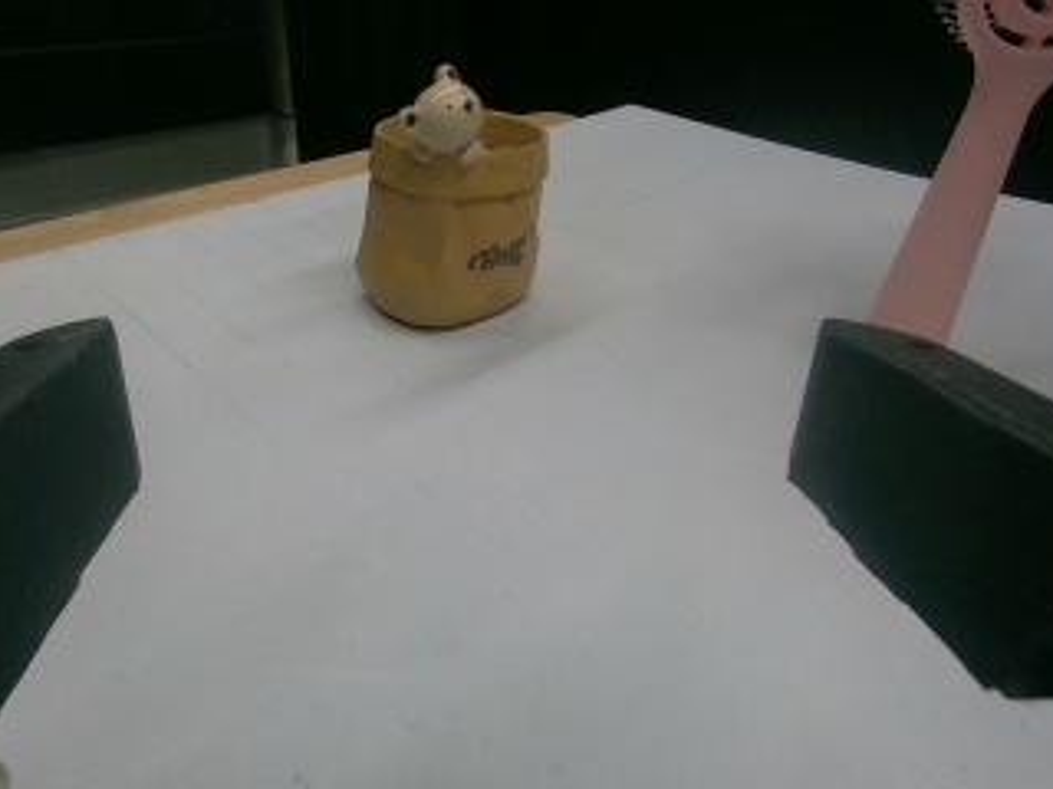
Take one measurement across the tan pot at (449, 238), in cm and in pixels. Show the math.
Real size ≈ 7.5 cm
Edges: (367, 209), (537, 228)
Apparent size = √((537 − 367)² + (228 − 209)²) = 171 px
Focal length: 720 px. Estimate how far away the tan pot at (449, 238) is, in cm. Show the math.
Depth = focal length × real size ÷ apparent size = 720 × 7.5 ÷ 171 = 31.6 cm
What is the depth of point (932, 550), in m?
0.075
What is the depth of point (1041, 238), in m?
0.439
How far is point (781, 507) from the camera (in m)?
0.233
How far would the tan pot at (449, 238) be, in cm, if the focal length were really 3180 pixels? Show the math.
Depth = focal length × real size ÷ apparent size = 3180 × 7.5 ÷ 171 = 139.5 cm
